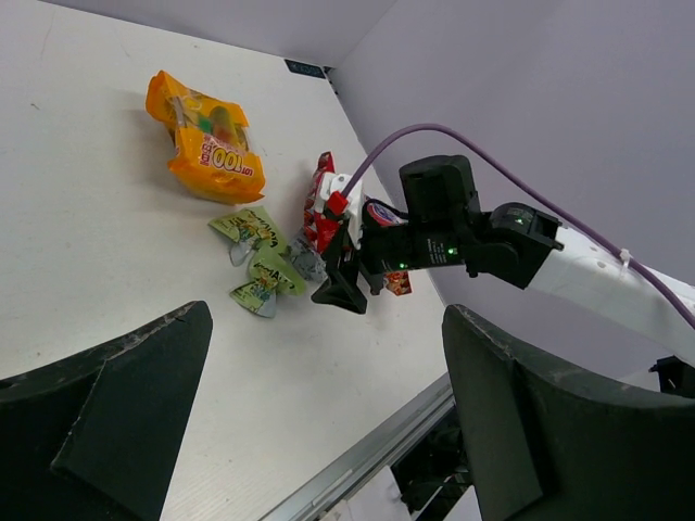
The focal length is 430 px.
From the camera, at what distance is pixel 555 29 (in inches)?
27.13

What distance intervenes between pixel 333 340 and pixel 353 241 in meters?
0.21

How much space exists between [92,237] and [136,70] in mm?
283

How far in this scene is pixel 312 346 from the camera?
23.73 inches

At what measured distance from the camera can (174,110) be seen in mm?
502

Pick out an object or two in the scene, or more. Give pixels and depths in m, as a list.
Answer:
- pouch [205,152]: 0.510 m

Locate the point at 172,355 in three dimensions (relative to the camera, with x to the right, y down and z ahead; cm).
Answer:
(-4.7, 2.5, 11.9)

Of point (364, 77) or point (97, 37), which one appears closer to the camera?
point (97, 37)

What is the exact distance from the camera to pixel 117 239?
0.49m

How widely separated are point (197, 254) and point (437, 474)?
48.0 centimetres

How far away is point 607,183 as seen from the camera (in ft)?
2.23

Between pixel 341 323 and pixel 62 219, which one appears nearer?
pixel 62 219

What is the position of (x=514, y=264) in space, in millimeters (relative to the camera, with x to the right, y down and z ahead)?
(173, 0, 420)

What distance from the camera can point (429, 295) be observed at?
0.84 m

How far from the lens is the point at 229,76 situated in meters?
0.73

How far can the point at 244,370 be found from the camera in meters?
0.52

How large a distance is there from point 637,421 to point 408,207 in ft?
1.38

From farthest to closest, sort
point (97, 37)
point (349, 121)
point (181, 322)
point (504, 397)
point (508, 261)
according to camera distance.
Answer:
point (349, 121) > point (97, 37) > point (508, 261) > point (181, 322) > point (504, 397)
